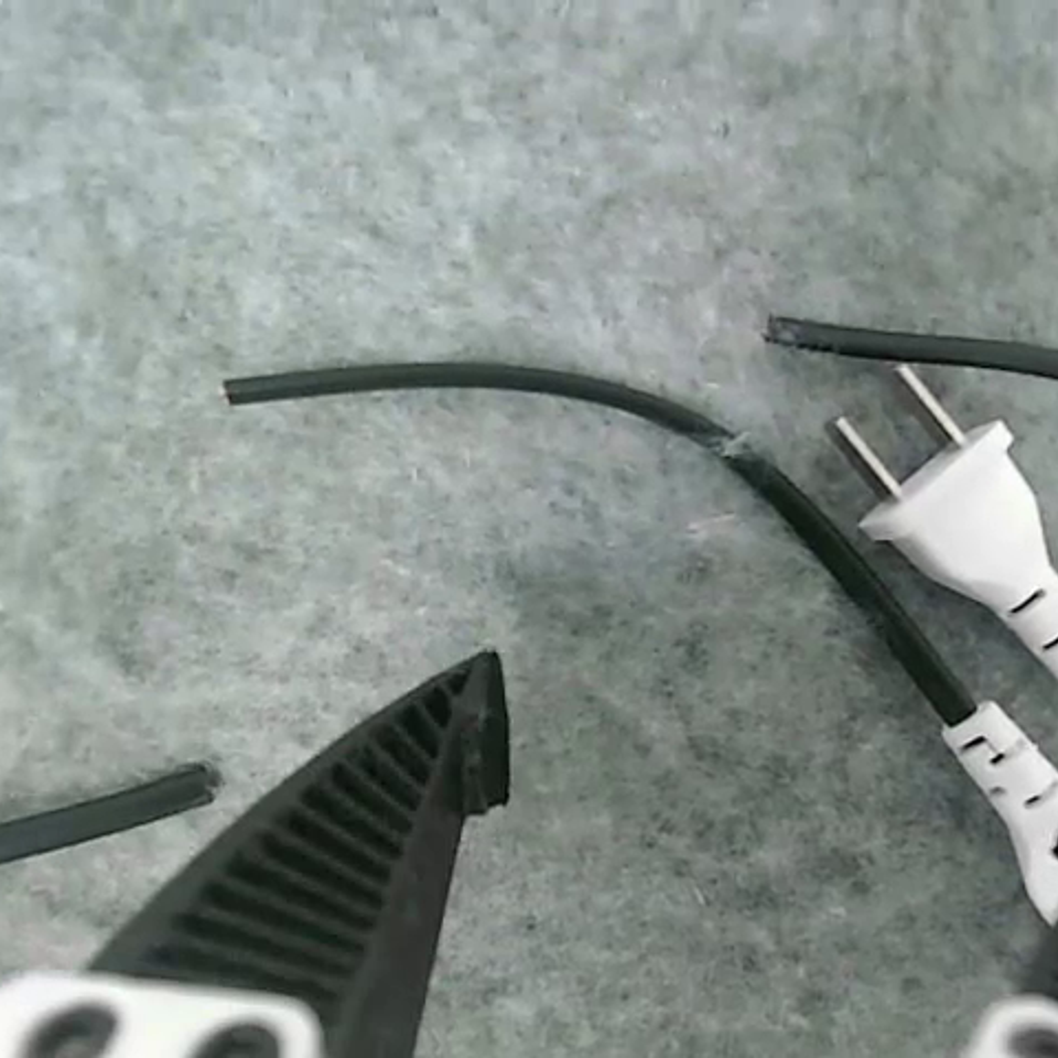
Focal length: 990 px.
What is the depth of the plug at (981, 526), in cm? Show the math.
Actual span: about 2.0 cm
Endpoints: (940, 582), (1022, 472)
Apparent span = sqrt((1022 - 940)^2 + (582 - 472)^2) = 137 px
Distance from the camera = focal length * actual span / apparent span = 990 * 2.0 / 137 = 14.5 cm
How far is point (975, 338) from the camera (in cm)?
16.1
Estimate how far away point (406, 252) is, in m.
0.150
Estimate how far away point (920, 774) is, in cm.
15.4
